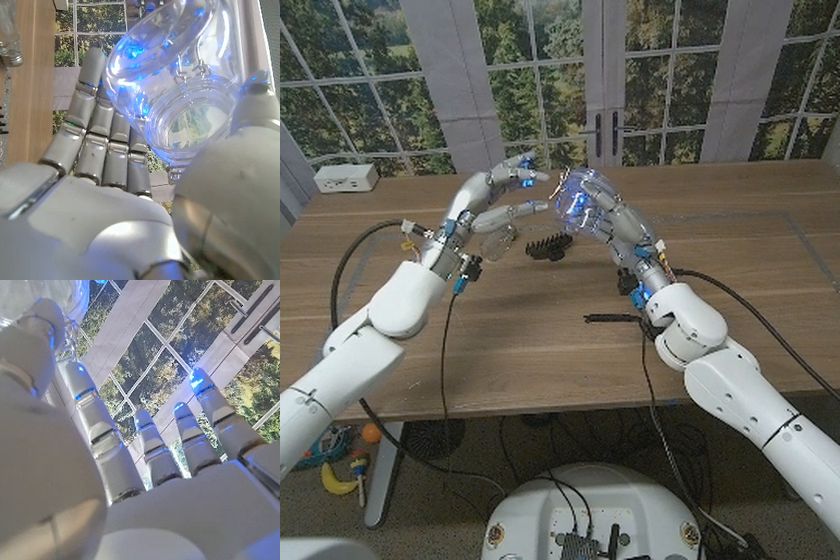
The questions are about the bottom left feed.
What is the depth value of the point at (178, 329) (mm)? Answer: about 673 millimeters
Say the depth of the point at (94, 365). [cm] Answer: about 88.3 centimeters
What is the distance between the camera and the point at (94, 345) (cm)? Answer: about 89.2 centimeters
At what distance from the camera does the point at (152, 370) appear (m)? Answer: about 0.717 meters
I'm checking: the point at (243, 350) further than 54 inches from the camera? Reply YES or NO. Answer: NO
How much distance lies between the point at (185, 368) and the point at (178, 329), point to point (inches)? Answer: about 4.3 inches
